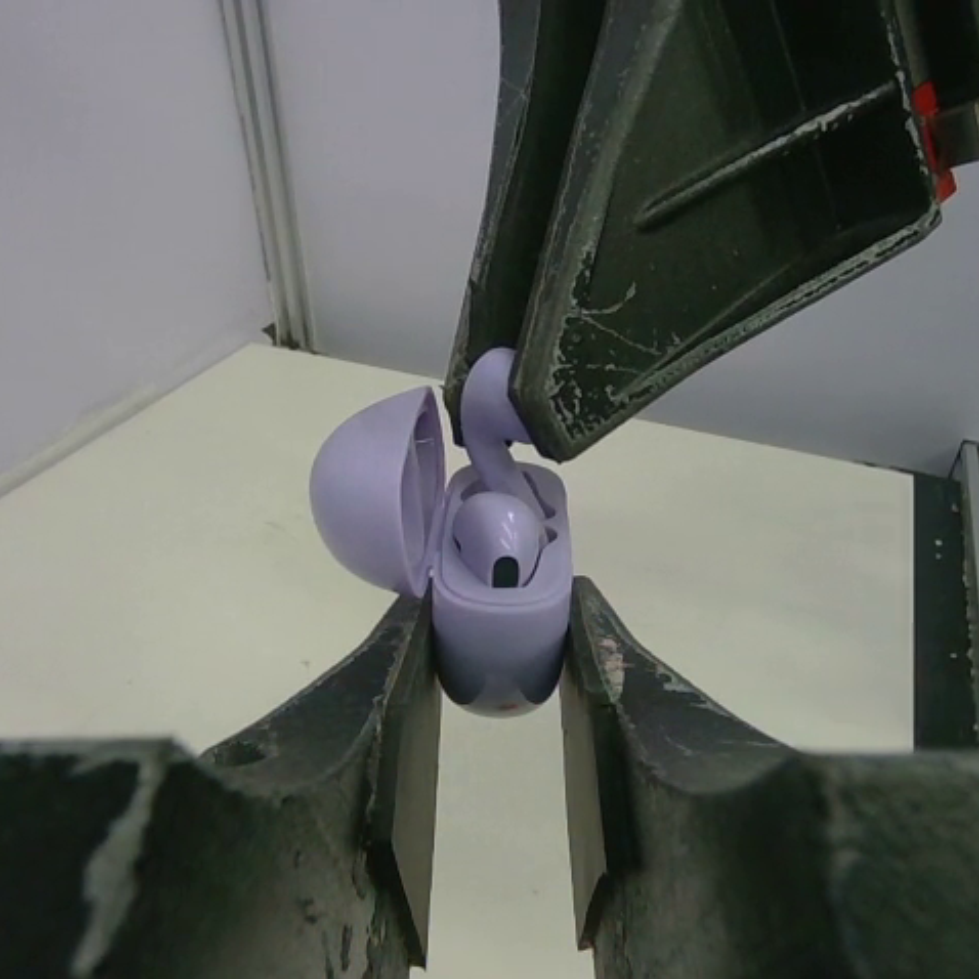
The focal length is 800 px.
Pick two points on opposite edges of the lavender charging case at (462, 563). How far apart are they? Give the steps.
Actual size ≈ 5.2 cm
Edges: (396, 396), (521, 713)
Size in the image = √((521 − 396)² + (713 − 396)²) = 341 px
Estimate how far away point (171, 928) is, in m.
0.036
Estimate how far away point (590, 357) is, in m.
0.114
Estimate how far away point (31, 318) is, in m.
0.650
